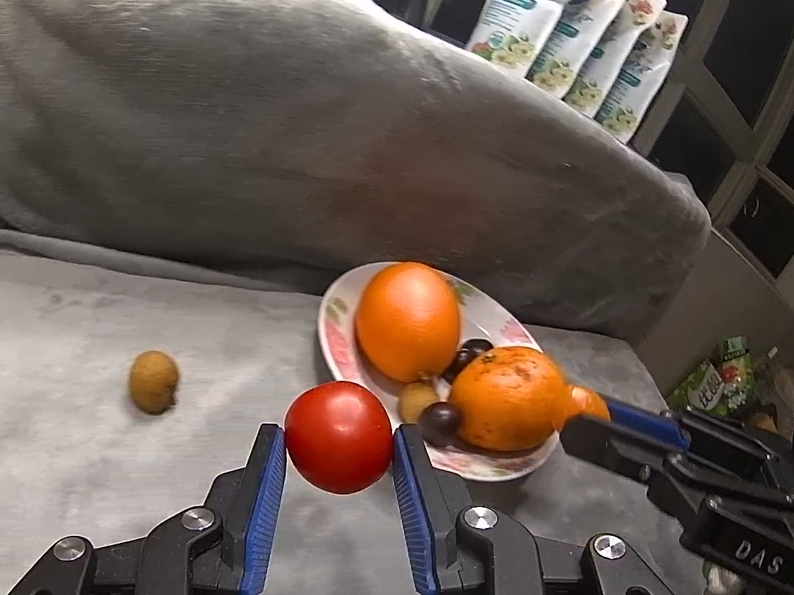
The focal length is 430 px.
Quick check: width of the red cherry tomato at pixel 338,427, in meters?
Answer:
0.029 m
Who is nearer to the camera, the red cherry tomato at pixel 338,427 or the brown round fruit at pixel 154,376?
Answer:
the red cherry tomato
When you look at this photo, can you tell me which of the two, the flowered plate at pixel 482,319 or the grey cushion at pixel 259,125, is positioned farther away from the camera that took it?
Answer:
the flowered plate
